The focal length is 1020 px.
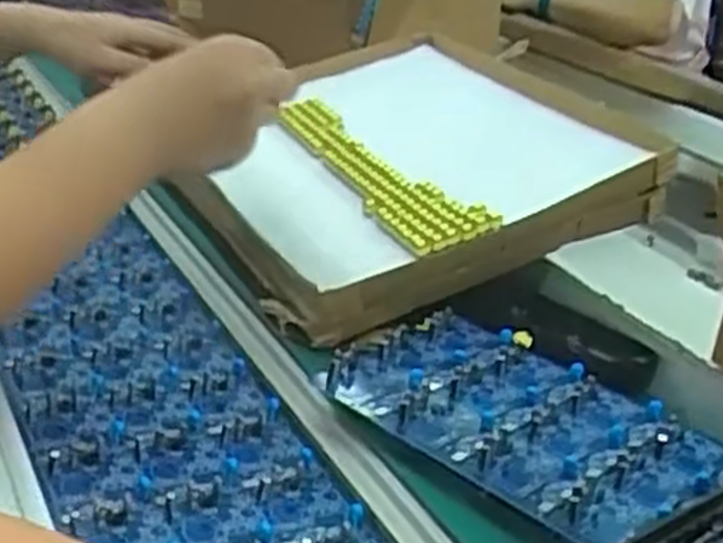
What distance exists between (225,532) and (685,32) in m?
1.377

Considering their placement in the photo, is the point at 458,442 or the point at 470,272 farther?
the point at 470,272

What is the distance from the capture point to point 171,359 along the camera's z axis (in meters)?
0.582

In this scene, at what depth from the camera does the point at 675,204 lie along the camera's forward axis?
1.090 metres

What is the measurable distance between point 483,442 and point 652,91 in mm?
644

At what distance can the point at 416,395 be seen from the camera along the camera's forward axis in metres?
0.514

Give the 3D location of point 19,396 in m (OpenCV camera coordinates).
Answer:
(-0.176, 0.064, 0.526)

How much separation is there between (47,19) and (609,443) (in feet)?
1.927

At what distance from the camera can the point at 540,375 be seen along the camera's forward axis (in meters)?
0.554

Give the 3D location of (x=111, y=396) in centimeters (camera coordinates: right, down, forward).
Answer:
(-13.2, 6.6, 53.9)

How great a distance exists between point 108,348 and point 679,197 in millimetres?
697

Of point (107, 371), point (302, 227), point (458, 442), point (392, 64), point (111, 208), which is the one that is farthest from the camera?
point (392, 64)

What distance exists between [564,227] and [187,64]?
0.244 meters

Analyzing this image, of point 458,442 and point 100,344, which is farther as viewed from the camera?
point 100,344

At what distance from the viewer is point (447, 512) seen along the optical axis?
1.533 ft

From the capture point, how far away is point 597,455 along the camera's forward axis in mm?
491

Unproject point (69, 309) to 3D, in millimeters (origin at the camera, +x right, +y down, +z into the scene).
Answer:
(-176, 23, 616)

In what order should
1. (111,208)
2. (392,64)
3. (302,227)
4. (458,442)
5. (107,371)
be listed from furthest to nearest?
(392,64) → (302,227) → (111,208) → (107,371) → (458,442)

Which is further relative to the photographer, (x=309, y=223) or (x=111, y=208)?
(x=309, y=223)

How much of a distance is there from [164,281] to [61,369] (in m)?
0.130

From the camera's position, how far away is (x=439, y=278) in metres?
0.600

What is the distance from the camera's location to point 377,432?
19.98 inches

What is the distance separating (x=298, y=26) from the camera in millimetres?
1127
